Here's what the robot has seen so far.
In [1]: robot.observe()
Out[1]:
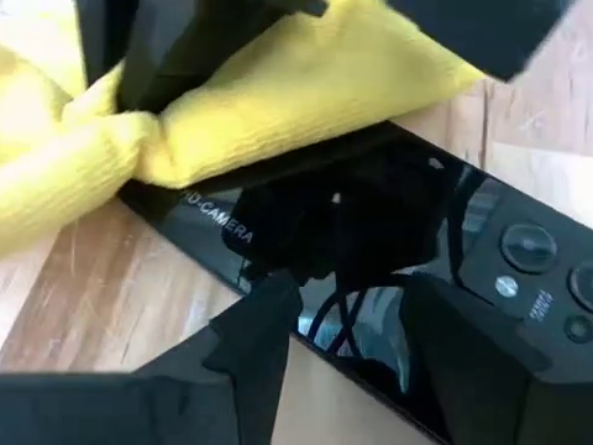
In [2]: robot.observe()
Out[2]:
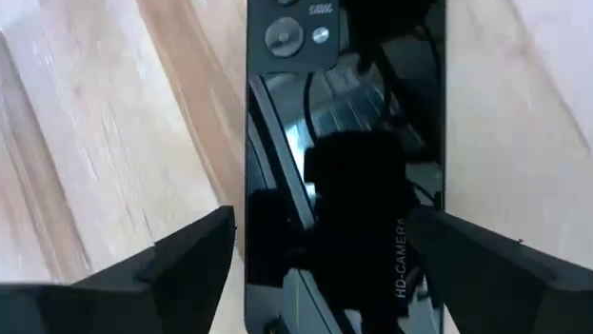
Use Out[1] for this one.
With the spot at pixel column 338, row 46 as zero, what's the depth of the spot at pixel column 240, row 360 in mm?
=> -63
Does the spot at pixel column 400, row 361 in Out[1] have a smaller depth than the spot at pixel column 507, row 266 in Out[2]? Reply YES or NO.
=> NO.
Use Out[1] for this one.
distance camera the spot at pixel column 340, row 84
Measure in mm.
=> 124
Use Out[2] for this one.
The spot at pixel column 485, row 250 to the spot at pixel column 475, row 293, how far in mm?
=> 12
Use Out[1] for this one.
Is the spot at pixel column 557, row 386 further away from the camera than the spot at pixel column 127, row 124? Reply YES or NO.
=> NO.
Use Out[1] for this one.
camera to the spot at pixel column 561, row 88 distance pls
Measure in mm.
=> 130
